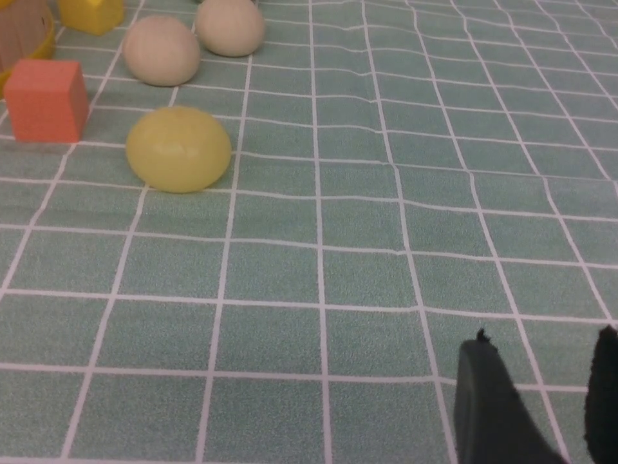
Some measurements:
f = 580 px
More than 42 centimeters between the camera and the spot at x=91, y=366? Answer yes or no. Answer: no
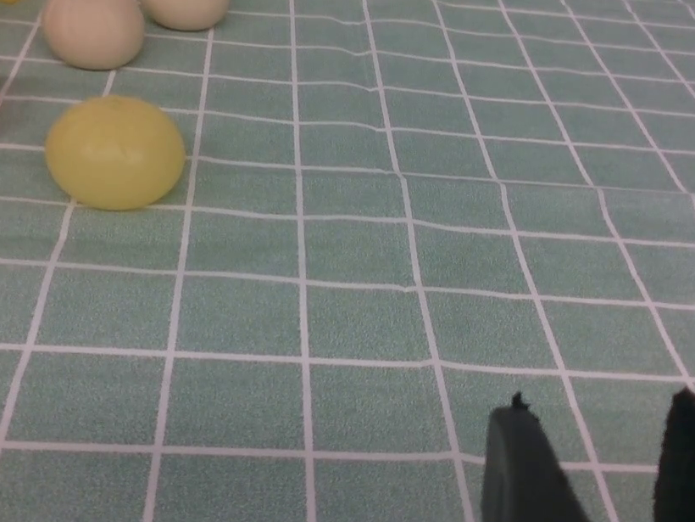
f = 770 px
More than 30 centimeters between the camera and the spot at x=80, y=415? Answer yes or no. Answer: no
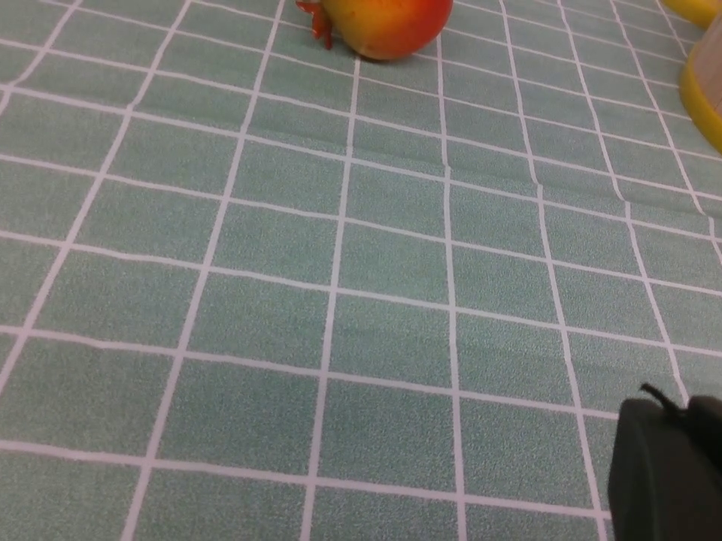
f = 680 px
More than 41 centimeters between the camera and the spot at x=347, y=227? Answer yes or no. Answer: no
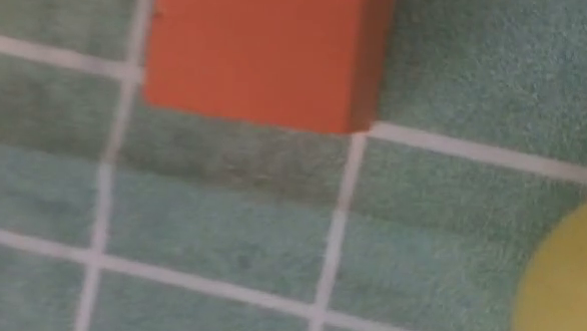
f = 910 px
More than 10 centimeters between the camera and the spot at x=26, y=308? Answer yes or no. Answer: yes
